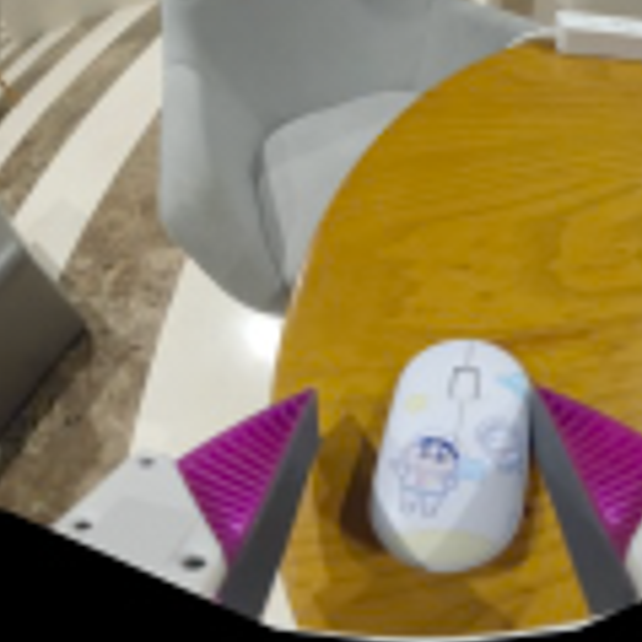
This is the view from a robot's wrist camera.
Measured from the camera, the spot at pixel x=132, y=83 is 217.3 centimeters away.
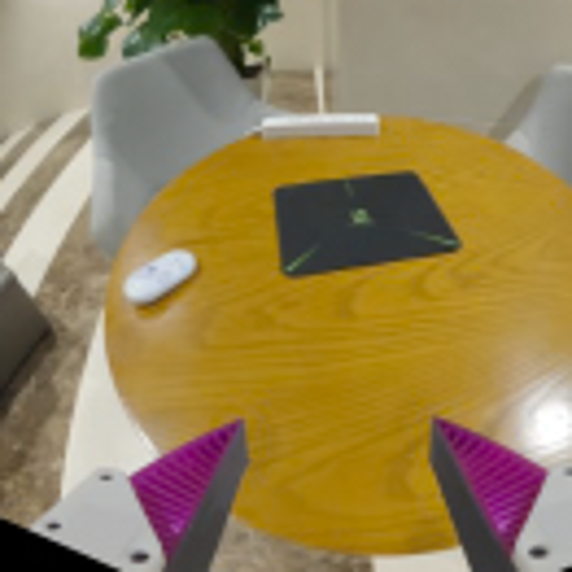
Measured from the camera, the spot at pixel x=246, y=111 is 122.1 centimeters away.
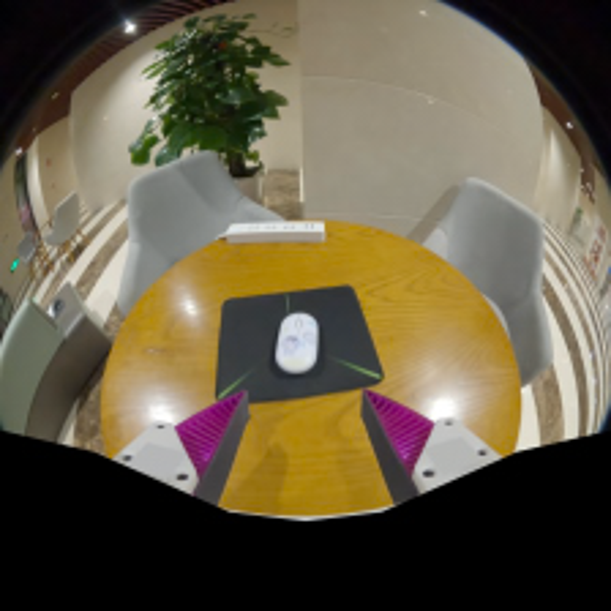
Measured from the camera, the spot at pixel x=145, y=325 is 39.5 centimeters away.
